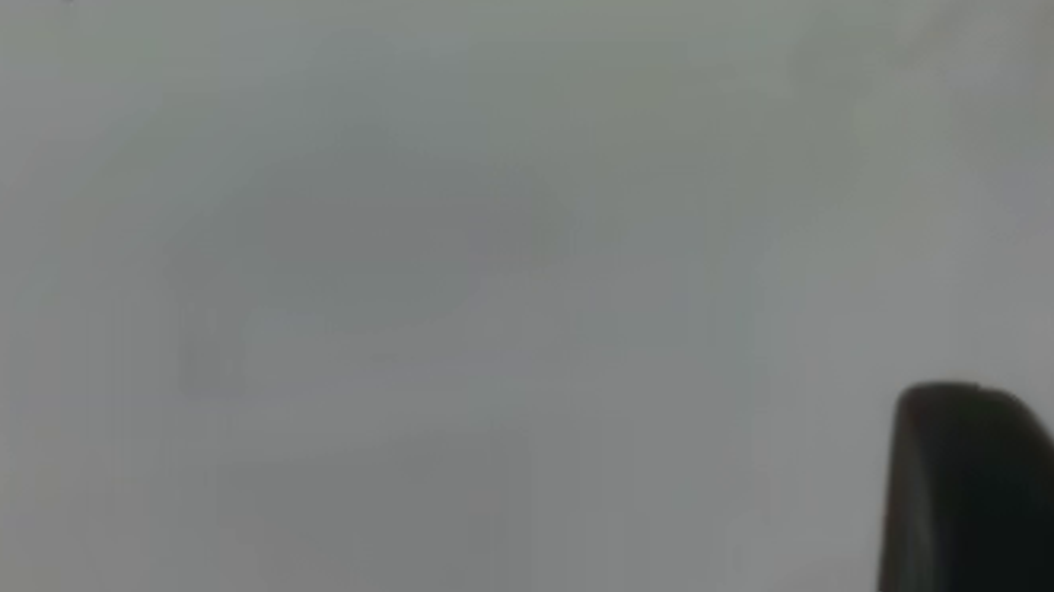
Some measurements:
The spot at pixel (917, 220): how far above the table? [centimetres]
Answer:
about 0.0 cm
